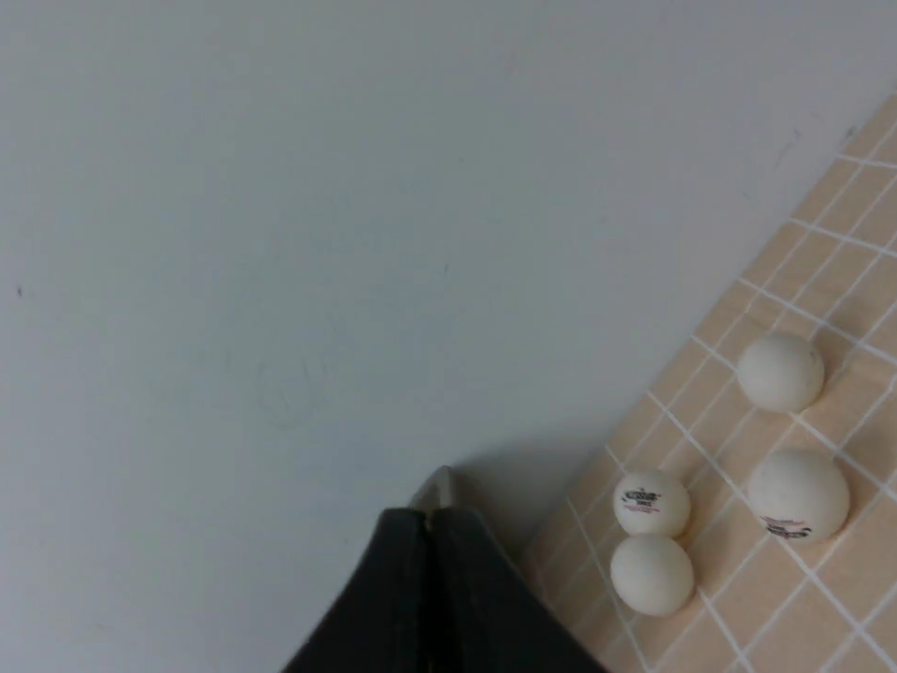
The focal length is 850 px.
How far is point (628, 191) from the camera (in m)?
0.555
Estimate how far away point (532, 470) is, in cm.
61.9
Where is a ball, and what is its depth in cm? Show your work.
Location: (651, 576)
Endpoints: (610, 575), (692, 575)
Size in pixels = 692 - 610 = 82 px
True size ~ 3.9 cm
Distance = focal length * true size / size in pixels = 850 * 3.9 / 82 = 40.4 cm
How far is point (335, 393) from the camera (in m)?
0.602
